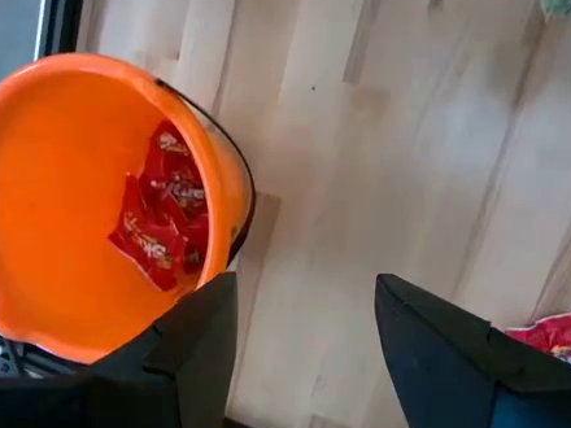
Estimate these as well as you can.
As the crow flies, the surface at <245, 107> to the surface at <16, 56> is 135 centimetres.
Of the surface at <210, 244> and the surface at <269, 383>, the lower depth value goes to the surface at <210, 244>.
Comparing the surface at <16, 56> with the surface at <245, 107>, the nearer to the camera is the surface at <245, 107>.
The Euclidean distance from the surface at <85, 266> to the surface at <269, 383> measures 18 centimetres.
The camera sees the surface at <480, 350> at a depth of 7 centimetres.
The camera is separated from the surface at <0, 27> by 131 centimetres.
